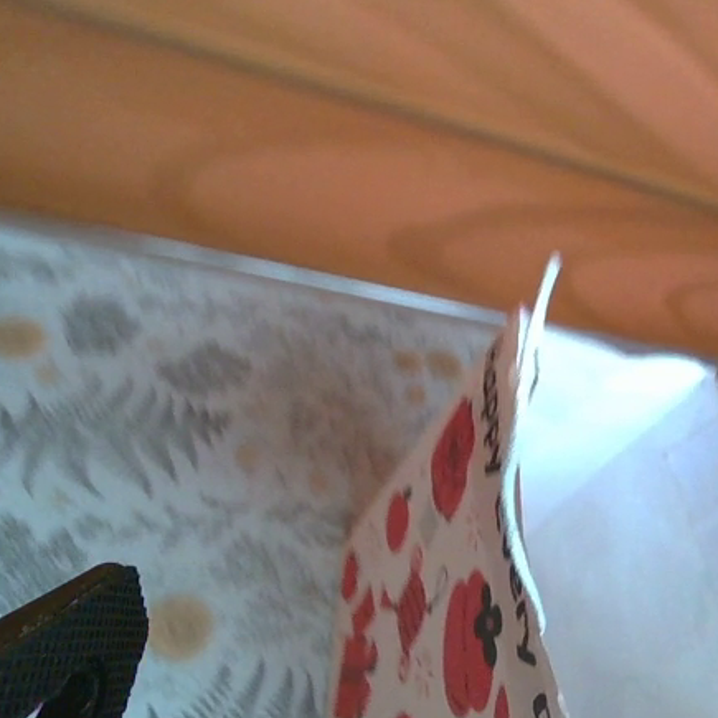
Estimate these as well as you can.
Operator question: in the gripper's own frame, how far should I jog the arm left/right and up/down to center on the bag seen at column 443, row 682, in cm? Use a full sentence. To line the gripper up with the bag seen at column 443, row 682 in its own frame, it should move 0.1 cm left and 16.4 cm down.
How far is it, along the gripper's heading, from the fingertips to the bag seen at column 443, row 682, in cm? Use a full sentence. Ignoring sideways offset, the bag seen at column 443, row 682 is ahead of the fingertips along the gripper's axis by 11.2 cm.
